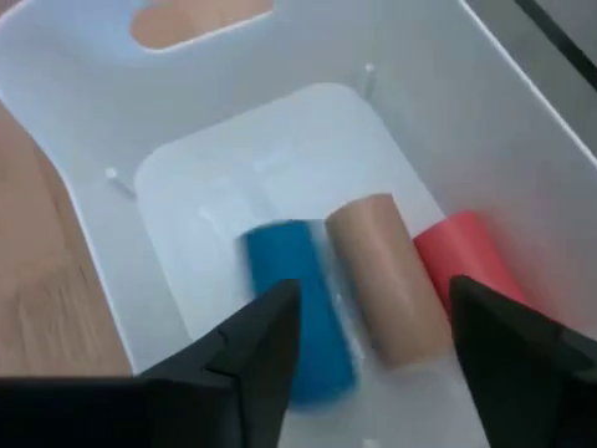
range to the blue cylinder near (317, 326): 0.135 m
point-to-point distance the tan cylinder near (384, 293)–the red cylinder near (472, 254): 0.036 m
measured distance the blue cylinder near (317, 326) to point (82, 296): 0.105 m
